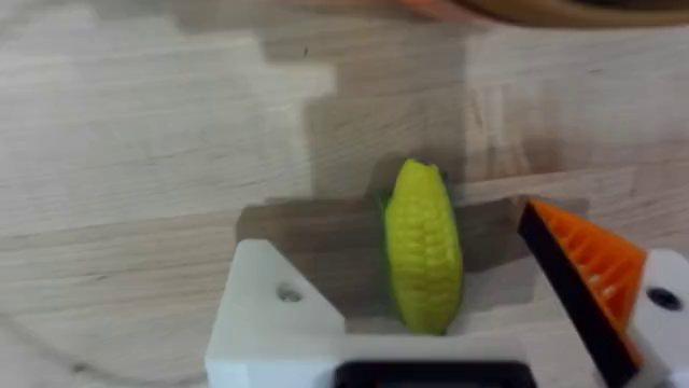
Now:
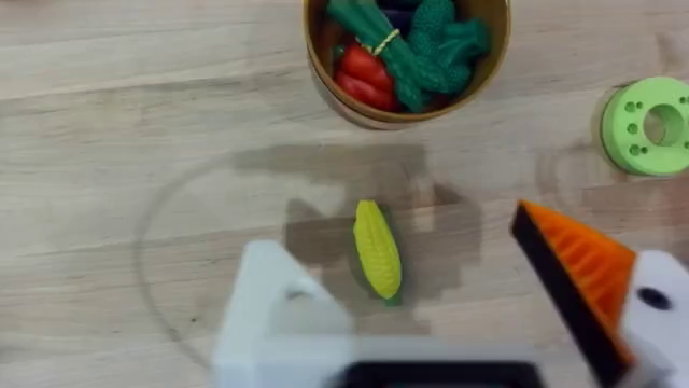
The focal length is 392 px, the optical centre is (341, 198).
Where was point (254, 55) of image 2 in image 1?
out of view
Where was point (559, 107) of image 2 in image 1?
out of view
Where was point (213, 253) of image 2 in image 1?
[100, 263]
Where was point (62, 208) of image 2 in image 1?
out of view
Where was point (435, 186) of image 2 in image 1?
[526, 141]
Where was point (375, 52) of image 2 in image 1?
out of view
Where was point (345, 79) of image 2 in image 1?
out of view
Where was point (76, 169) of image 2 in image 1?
out of view
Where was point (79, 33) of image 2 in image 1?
out of view
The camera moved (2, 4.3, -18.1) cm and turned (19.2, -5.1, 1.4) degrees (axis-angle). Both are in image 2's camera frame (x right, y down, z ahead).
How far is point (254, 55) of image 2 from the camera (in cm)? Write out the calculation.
Match in image 1: out of view, so can't triangulate
Depth ≈ 35.2 cm
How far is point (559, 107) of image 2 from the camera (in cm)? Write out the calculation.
Match in image 1: out of view, so can't triangulate
Depth ≈ 36.5 cm
